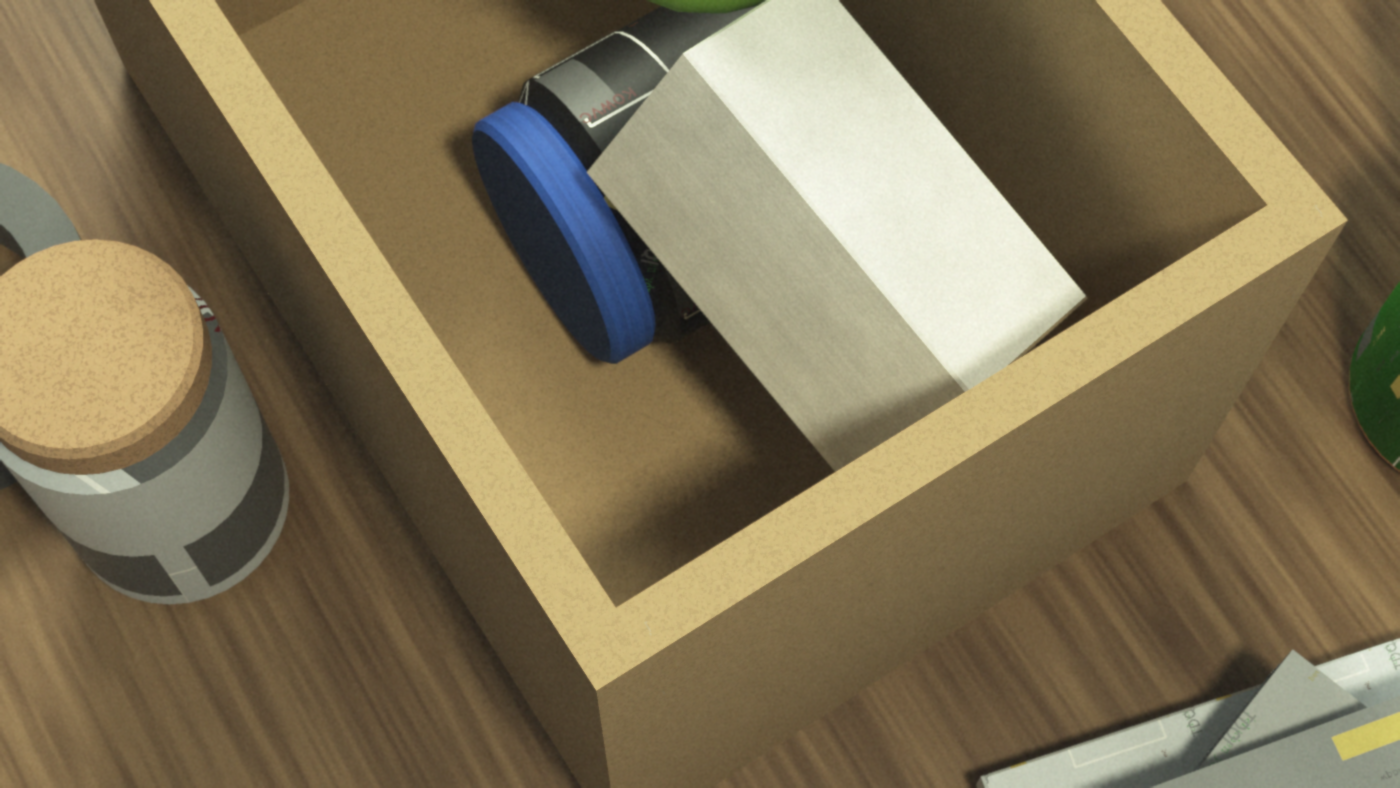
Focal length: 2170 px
lens-to-jar at column 135, row 423 distance: 20.6 inches
farther from lens, the box at column 830, row 226 or point column 546, row 276: point column 546, row 276
point-to-point distance the jar at column 135, row 423–the box at column 830, row 226: 6.9 inches
farther object (point column 641, row 171 | point column 104, row 589): point column 104, row 589
point column 275, row 270–point column 629, row 14 distance: 6.6 inches
